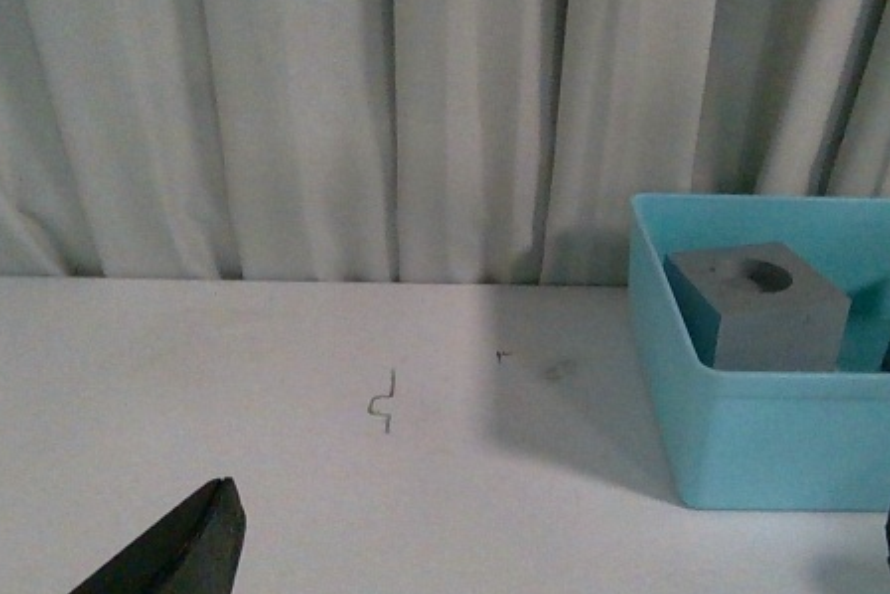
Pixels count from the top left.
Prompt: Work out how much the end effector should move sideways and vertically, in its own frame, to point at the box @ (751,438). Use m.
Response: Right 0.138 m, down 0.196 m.

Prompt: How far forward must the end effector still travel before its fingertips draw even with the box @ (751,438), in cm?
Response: 25.6 cm.

